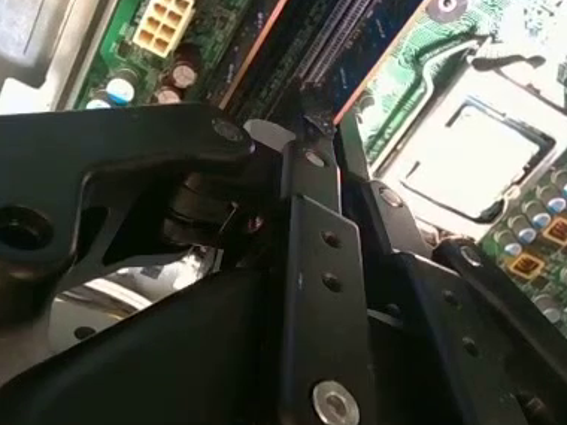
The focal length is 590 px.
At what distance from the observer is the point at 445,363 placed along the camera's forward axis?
81mm

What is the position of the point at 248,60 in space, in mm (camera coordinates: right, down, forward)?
(-9, -37, 142)

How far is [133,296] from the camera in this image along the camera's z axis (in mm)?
230

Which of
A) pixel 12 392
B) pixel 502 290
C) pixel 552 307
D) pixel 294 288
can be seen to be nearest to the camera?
pixel 12 392

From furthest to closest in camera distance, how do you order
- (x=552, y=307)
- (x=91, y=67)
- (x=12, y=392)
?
1. (x=552, y=307)
2. (x=91, y=67)
3. (x=12, y=392)

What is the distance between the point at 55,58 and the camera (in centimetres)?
18.1

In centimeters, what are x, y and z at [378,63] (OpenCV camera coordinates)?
(2.5, -3.9, 15.0)

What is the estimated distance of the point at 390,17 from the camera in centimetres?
14.9

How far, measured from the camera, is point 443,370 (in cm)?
8.0

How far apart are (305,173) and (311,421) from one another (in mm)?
58

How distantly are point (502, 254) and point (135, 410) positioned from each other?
0.577ft

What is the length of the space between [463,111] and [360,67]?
0.043 metres

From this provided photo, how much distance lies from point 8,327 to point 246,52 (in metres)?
0.094

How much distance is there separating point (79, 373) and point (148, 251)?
4.5 cm

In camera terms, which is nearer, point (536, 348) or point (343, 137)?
point (536, 348)

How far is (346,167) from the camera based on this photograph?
13.2 cm

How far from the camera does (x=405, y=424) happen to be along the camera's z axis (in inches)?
3.04

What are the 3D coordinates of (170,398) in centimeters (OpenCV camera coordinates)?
(-1.2, 2.0, 6.6)

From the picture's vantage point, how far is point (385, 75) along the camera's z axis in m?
0.173

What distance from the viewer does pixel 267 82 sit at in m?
0.165

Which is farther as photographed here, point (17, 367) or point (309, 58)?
point (309, 58)

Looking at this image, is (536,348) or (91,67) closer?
(536,348)
